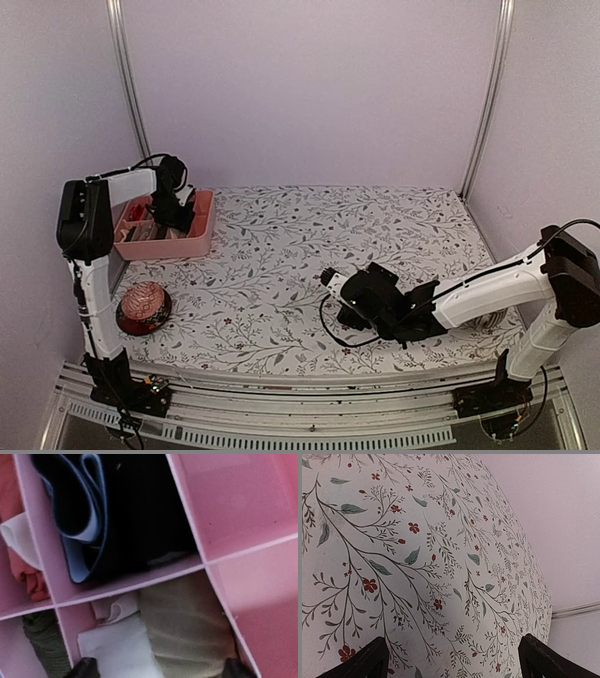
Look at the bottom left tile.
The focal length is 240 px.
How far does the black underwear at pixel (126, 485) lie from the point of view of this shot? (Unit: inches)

~3.8 in

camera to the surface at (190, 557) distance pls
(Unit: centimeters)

~9.3 cm

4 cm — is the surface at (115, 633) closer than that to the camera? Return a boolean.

False

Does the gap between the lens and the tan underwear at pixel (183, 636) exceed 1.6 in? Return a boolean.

True

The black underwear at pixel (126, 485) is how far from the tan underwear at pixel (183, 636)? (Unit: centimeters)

~6.5 cm

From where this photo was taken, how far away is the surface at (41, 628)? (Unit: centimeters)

~11.3 cm

